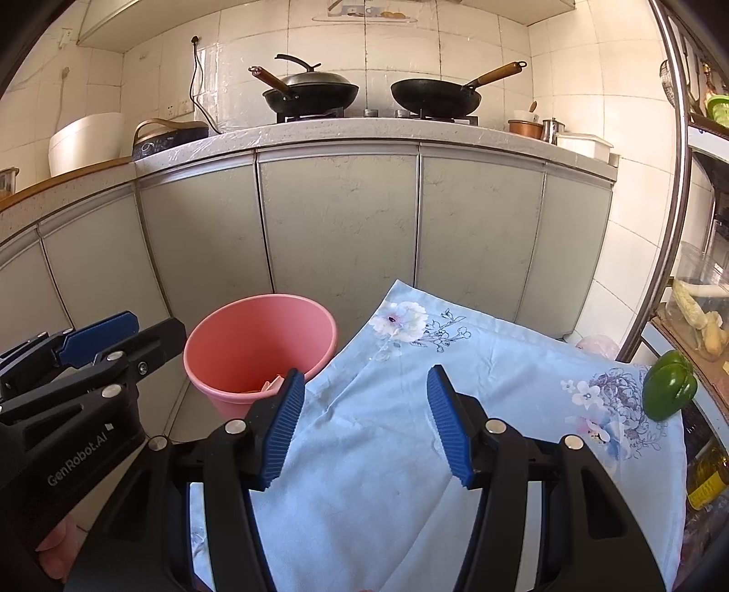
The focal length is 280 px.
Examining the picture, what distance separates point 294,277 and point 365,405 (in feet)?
1.755

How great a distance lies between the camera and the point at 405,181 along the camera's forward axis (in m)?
0.642

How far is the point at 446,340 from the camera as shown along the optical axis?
36.7cm

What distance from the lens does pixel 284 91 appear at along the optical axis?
614 millimetres

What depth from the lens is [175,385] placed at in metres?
0.743

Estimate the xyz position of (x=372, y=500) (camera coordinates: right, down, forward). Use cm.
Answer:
(0.5, 16.8, 19.1)

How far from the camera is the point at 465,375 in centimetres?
31.4

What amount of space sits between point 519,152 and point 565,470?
795mm

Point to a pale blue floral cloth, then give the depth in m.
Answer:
(410, 432), 0.251 m

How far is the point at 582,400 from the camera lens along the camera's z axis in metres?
0.255

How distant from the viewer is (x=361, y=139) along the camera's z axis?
1.902ft

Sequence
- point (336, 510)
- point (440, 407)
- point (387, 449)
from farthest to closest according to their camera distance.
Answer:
point (387, 449)
point (336, 510)
point (440, 407)

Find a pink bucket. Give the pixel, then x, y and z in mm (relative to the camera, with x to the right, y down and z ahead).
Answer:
(259, 345), at (-193, 83, 482)

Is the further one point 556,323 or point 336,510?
point 556,323

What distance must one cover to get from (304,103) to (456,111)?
0.486 m

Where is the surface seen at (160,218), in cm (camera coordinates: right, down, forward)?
(-57.1, -22.8, 60.5)

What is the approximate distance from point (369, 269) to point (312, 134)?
1.258 feet

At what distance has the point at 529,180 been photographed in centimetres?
65.3

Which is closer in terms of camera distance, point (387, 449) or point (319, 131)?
point (387, 449)

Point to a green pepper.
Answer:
[670, 391]
